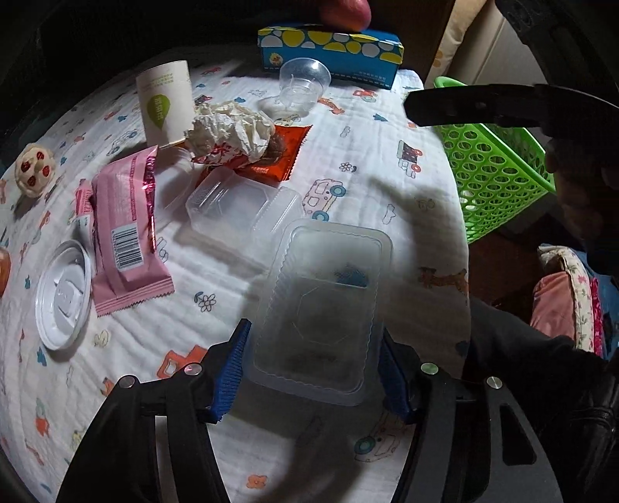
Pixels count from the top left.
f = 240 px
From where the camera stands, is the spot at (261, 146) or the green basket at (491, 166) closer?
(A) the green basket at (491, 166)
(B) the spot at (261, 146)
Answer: B
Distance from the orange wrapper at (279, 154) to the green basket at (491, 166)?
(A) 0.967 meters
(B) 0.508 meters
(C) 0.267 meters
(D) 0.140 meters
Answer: C
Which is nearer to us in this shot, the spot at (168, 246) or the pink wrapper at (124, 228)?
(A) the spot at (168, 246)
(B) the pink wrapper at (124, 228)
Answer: B
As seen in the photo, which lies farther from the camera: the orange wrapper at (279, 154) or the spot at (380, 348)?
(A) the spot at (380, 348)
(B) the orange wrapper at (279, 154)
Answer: B
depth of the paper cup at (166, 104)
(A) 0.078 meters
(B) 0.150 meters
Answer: B
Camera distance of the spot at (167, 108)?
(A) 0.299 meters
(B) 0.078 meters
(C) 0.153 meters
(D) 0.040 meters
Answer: C
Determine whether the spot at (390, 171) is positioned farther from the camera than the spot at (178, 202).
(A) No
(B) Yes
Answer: B
